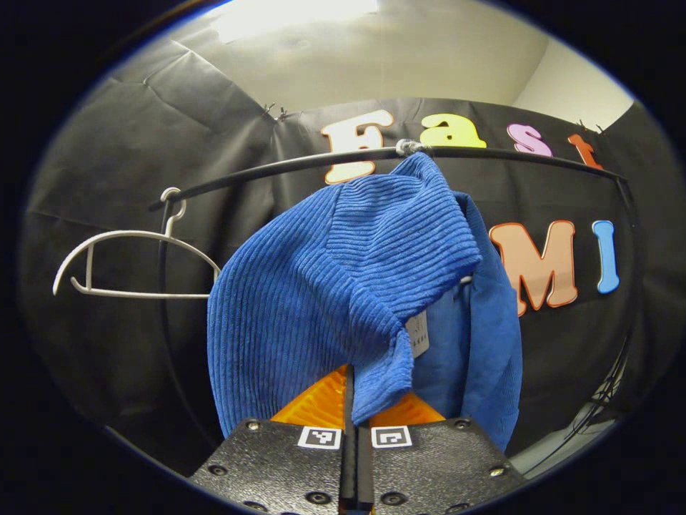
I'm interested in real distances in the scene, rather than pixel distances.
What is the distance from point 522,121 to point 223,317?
3.587 feet

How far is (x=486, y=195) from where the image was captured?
537 mm

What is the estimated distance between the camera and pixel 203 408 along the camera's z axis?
0.352m

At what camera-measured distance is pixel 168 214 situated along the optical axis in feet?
0.881

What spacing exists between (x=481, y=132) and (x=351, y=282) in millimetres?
818

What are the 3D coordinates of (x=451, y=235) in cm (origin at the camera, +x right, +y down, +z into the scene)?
(5.5, -1.3, 10.6)

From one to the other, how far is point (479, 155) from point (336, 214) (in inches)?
8.42

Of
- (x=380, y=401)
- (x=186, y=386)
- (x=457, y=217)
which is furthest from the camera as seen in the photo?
(x=186, y=386)

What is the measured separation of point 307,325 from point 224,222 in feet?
1.699

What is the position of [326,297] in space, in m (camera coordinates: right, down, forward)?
(-0.009, 0.025, 0.123)

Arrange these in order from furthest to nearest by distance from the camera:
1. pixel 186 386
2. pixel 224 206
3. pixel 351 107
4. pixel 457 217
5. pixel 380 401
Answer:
pixel 351 107, pixel 224 206, pixel 186 386, pixel 457 217, pixel 380 401

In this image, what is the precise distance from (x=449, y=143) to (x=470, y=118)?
19.5 cm

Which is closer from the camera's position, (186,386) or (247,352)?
(247,352)

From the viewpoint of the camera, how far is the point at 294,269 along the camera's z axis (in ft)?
0.435

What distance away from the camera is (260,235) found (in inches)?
5.11

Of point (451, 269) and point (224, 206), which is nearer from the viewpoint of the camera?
point (451, 269)

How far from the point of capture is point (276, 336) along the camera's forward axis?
126 mm

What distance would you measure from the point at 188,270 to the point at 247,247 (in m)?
0.389

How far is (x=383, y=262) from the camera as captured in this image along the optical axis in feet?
0.403

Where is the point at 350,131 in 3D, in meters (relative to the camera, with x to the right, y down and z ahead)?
(0.019, -0.506, 0.693)

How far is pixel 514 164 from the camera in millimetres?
519

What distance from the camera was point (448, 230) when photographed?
4.25 inches

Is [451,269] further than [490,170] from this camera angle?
No
